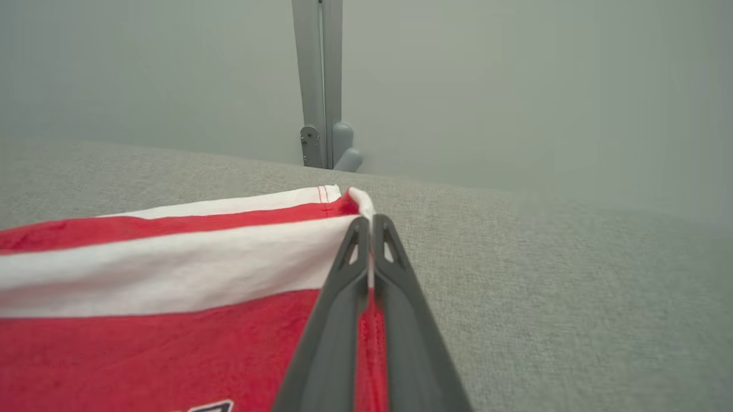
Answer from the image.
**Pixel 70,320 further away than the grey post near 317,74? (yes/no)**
No

